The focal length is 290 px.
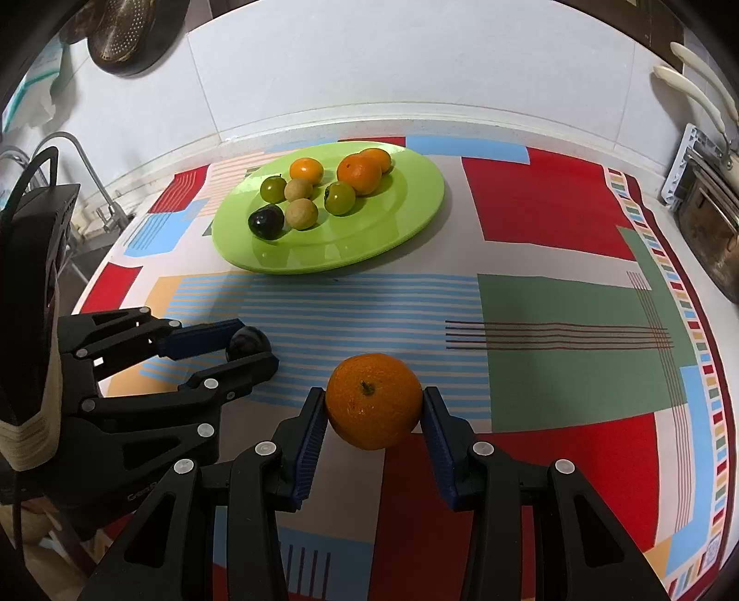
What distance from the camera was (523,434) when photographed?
0.128 meters

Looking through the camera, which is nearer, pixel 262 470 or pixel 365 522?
pixel 262 470

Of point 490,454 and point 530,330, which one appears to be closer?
point 490,454

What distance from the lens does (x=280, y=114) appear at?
295mm

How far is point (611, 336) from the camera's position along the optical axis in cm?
15.1

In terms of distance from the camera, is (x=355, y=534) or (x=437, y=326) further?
(x=437, y=326)

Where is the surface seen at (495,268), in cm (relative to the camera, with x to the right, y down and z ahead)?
(8.9, -3.6, 19.1)

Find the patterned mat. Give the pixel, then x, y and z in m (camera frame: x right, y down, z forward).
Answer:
[554, 222], at (0.171, -0.090, 0.218)

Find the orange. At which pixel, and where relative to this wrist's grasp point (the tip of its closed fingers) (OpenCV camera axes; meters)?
[373,400], offset (-0.001, -0.007, -0.029)

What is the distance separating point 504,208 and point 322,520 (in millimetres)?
275

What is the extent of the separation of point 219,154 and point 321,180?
210 millimetres

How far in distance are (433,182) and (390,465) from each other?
0.221 meters

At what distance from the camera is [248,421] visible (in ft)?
0.477

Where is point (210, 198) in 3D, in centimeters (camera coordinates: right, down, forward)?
(-21.1, -15.5, 30.1)

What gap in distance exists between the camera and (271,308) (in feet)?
0.620

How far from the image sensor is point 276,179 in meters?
0.243

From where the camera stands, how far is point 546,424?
12.9cm

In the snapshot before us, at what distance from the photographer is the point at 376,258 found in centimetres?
20.6

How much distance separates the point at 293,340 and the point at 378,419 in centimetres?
9.3
